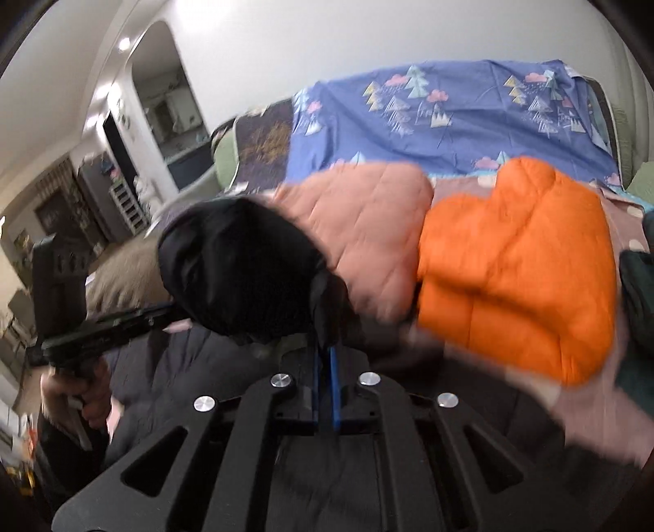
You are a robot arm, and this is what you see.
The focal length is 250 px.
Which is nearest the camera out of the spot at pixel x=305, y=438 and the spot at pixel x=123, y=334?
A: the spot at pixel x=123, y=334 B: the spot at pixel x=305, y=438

A: the spot at pixel x=123, y=334

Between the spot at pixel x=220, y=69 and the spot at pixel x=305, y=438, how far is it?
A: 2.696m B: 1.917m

B: 1.917m

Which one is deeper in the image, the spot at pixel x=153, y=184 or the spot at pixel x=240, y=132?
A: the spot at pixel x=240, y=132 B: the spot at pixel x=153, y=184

B: the spot at pixel x=153, y=184

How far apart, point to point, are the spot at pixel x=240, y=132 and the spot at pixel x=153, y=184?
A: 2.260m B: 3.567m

A: 2.260m

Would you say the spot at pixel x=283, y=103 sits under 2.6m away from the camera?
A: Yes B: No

A: Yes

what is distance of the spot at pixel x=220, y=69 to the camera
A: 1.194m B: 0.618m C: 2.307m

A: 1.194m

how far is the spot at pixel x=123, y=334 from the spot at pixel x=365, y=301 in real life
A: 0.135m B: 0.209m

B: 0.209m

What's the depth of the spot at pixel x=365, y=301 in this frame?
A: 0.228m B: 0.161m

A: 0.228m

